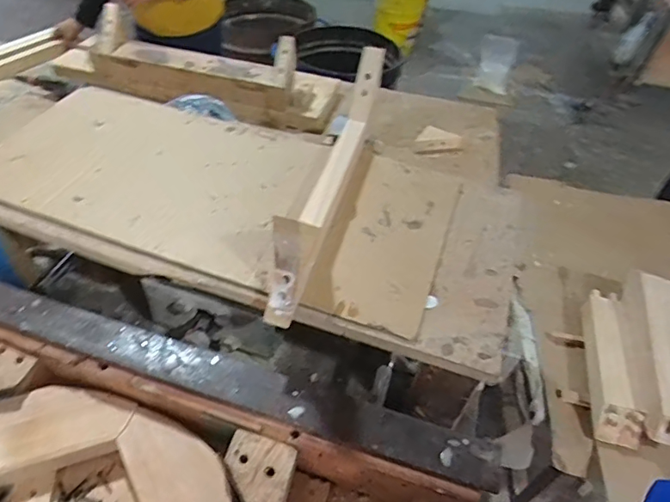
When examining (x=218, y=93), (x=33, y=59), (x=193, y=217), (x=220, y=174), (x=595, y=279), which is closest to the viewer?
(x=193, y=217)

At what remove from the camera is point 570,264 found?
1.127 meters

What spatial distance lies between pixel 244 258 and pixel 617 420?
2.079ft

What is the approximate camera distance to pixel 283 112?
127.5 cm

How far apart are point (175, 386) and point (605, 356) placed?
0.712 meters

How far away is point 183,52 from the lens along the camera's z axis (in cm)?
130.3

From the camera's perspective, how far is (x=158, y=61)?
1.302 metres

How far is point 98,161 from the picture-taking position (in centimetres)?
75.6

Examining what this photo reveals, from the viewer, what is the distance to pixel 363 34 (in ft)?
9.002

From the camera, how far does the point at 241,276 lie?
24.21 inches

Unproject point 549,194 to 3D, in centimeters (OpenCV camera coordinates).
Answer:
(53.3, -14.1, 129.0)

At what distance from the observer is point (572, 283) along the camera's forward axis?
1028mm

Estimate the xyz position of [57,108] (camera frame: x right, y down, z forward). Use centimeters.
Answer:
(-51.0, -26.2, 86.6)

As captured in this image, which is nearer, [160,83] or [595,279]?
[595,279]

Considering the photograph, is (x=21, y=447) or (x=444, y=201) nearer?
(x=21, y=447)

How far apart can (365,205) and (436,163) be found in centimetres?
49.9

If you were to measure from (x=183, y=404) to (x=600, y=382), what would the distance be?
26.45 inches

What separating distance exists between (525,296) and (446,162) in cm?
35.3

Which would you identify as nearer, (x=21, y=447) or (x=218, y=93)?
(x=21, y=447)

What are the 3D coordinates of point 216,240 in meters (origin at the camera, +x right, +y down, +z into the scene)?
(-0.159, -0.014, 0.648)

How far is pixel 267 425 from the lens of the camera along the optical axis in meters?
0.559

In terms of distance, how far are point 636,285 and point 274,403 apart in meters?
0.715

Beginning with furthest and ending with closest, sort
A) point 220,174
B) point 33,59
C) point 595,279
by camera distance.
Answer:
1. point 33,59
2. point 595,279
3. point 220,174
